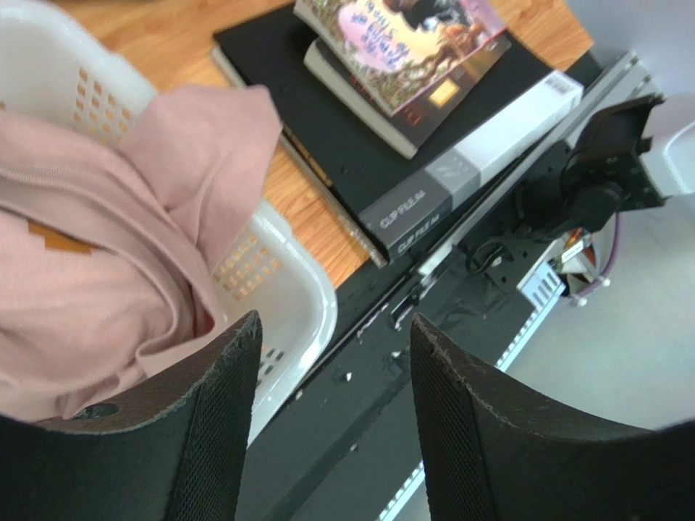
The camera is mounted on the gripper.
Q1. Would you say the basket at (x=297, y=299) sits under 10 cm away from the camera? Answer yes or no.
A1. No

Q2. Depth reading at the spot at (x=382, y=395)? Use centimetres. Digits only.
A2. 39.3

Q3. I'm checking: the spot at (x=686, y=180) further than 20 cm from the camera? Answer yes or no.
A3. Yes

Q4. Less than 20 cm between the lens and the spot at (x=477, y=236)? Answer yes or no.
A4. No

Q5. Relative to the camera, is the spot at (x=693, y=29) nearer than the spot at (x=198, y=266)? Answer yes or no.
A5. No

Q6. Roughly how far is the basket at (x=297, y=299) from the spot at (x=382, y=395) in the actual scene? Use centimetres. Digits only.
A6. 14.9

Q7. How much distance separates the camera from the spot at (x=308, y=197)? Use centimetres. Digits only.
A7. 40.5

